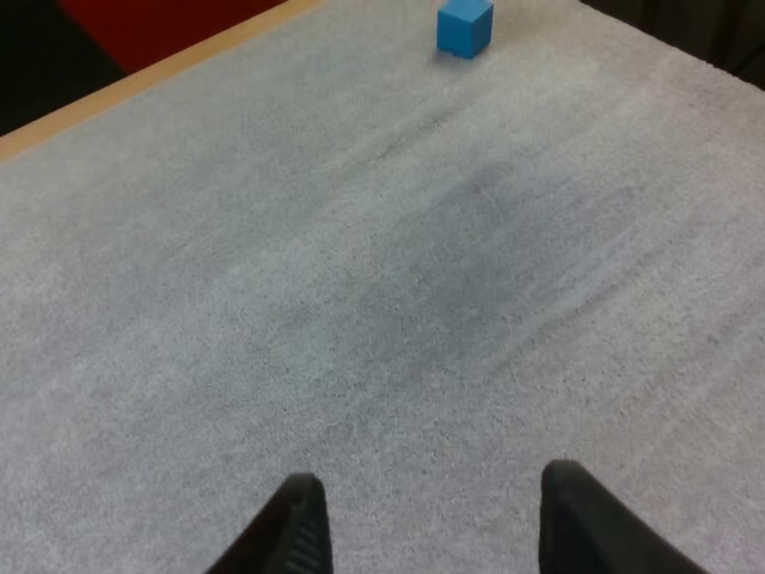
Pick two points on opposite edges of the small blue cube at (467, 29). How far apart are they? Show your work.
True size ≈ 5.3 cm
Opposite edges: (436, 29), (491, 29)
Apparent size = 491 - 436 = 55 px
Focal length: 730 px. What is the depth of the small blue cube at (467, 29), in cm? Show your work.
Depth = focal length · true size / apparent size = 730 · 5.3 / 55 = 70.3 cm
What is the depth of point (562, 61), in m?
0.704
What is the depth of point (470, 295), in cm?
53.0
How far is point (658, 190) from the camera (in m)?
0.590
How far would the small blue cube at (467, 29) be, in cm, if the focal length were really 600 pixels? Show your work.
Depth = focal length · true size / apparent size = 600 · 5.3 / 55 = 57.8 cm
